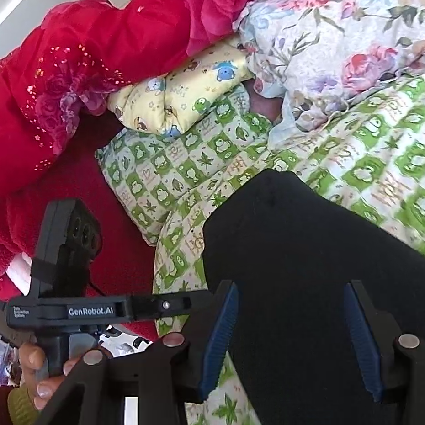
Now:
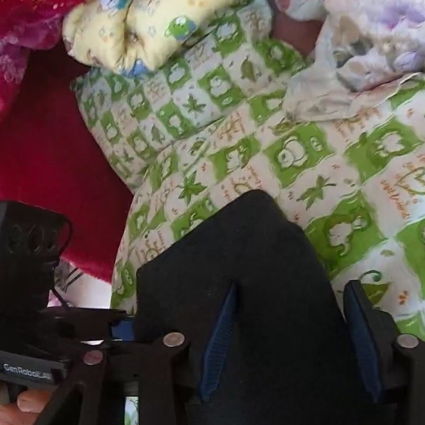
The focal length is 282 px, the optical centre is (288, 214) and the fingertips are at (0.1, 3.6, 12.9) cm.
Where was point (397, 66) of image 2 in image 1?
[327, 111]
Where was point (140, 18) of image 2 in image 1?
[174, 98]
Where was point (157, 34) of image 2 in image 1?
[187, 108]
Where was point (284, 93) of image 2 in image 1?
[266, 142]
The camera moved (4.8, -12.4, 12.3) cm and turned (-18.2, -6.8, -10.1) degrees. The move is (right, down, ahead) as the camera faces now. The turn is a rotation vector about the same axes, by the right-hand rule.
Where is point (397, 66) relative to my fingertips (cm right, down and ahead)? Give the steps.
In image 1: (327, 111)
Lens distortion: too large to triangulate
Depth by eye ≈ 17.4 cm
Right of the camera ≈ 8.0 cm
Down from the camera ≈ -10.9 cm
Offset = (right, down, depth) - fingertips = (8.0, -10.9, 17.4) - (0.1, 3.6, 12.9) = (7.9, -14.5, 4.5) cm
Between the fingers? no
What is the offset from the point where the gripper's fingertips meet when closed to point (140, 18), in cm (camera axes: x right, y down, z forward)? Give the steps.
In image 1: (174, 98)
Lens distortion: too large to triangulate
Depth by eye ≈ 17.8 cm
Right of the camera ≈ -13.1 cm
Down from the camera ≈ -17.4 cm
Offset = (right, down, depth) - fingertips = (-13.1, -17.4, 17.8) - (0.1, 3.6, 12.9) = (-13.2, -21.0, 4.9) cm
Between the fingers? no
